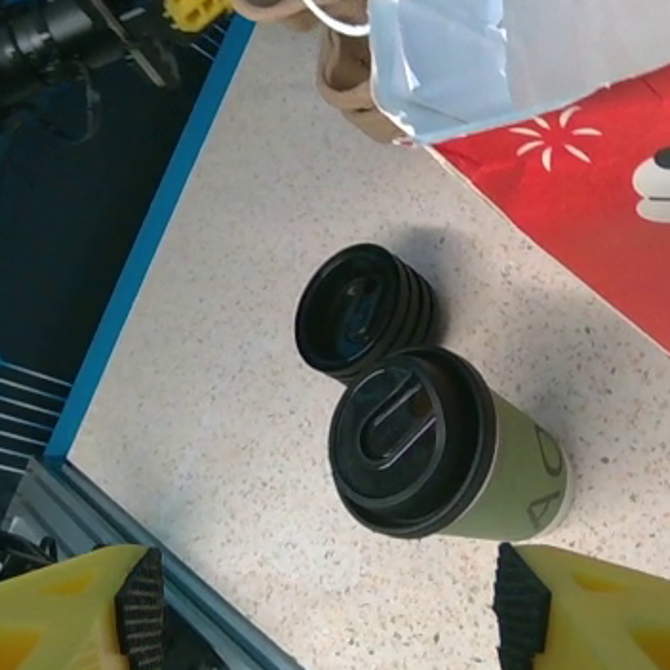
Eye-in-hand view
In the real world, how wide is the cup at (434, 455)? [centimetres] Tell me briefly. The breadth of the cup at (434, 455) is about 7.7 cm.
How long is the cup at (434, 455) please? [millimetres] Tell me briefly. The actual length of the cup at (434, 455) is close to 117 mm.
